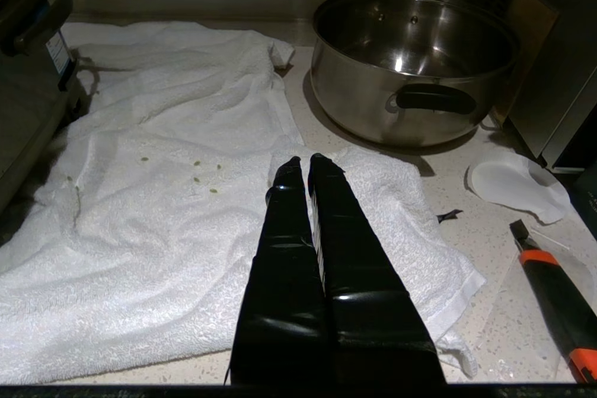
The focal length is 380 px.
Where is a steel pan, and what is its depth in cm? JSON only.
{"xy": [409, 60], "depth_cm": 56.1}
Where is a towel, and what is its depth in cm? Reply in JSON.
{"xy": [166, 208], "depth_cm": 39.1}
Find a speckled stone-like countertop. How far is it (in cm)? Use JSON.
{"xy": [493, 303], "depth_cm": 34.5}
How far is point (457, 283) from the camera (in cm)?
31.1
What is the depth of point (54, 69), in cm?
40.8
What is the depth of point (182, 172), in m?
0.43
